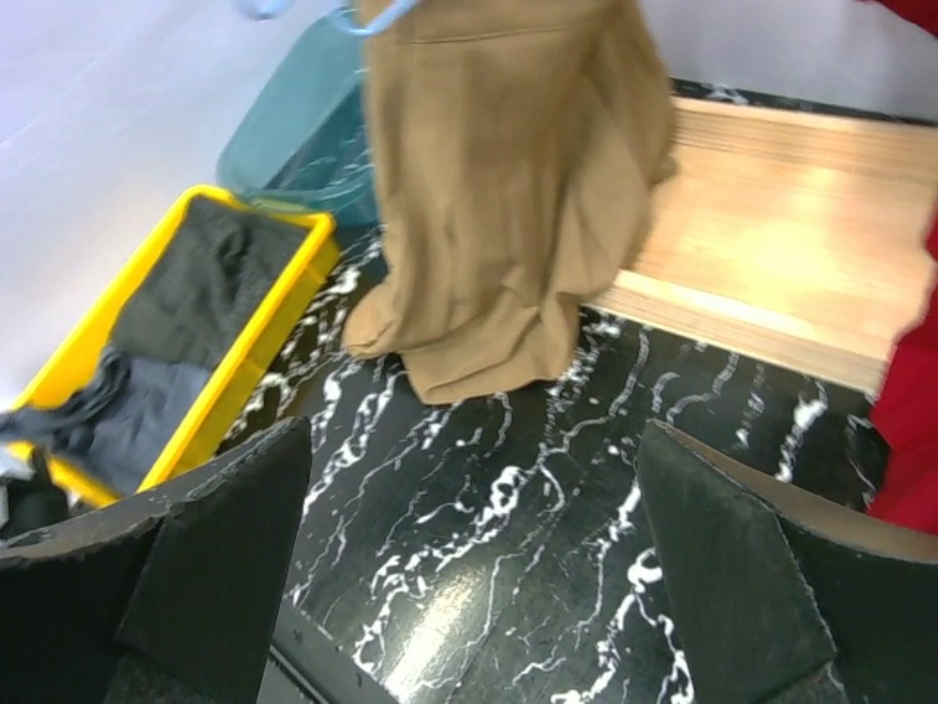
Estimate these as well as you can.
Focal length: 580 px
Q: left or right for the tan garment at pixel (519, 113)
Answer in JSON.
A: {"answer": "right"}
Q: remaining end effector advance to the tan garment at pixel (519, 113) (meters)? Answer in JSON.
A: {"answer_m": 0.29}
